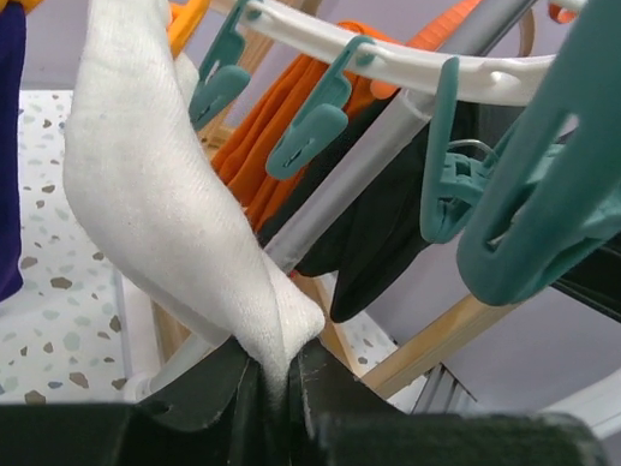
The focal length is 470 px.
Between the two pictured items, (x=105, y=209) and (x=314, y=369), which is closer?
(x=314, y=369)

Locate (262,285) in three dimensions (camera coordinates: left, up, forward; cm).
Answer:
(1.2, -1.3, 11.4)

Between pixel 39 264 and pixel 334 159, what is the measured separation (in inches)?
13.16

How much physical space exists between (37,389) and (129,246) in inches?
14.12

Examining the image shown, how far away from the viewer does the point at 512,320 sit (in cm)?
74.0

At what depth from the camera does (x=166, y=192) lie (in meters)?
0.123

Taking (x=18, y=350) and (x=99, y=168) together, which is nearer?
(x=99, y=168)

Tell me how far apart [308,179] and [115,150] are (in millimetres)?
270

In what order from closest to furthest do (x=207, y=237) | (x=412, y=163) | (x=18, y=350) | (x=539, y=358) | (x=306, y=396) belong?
(x=306, y=396) → (x=207, y=237) → (x=412, y=163) → (x=18, y=350) → (x=539, y=358)

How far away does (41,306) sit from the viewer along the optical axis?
0.455 metres

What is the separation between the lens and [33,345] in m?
0.426

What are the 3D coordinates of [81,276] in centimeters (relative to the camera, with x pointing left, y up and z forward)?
(25.0, -4.8, 50.5)

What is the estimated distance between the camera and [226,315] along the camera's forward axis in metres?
0.112

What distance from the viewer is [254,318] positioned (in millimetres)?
108

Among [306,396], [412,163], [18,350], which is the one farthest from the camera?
[18,350]

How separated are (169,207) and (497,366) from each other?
0.771m

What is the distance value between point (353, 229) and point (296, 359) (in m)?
0.301

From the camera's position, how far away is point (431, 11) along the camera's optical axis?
68.7 centimetres

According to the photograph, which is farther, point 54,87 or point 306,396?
point 54,87

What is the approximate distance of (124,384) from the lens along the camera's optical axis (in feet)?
1.439

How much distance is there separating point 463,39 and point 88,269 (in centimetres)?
45.4

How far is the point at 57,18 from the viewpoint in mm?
641

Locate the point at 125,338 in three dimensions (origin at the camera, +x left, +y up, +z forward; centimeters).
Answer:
(19.0, -10.8, 47.8)
